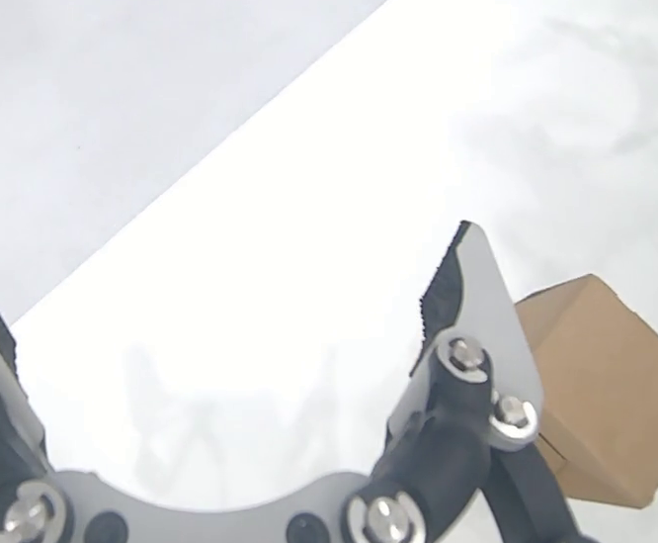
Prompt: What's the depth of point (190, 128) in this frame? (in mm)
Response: 1024mm

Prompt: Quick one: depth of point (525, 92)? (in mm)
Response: 430mm

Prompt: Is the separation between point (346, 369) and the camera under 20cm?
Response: no

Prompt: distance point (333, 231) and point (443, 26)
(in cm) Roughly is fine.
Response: 24cm

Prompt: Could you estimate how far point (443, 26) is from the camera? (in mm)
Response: 436mm

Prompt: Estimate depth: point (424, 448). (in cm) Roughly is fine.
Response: 8cm

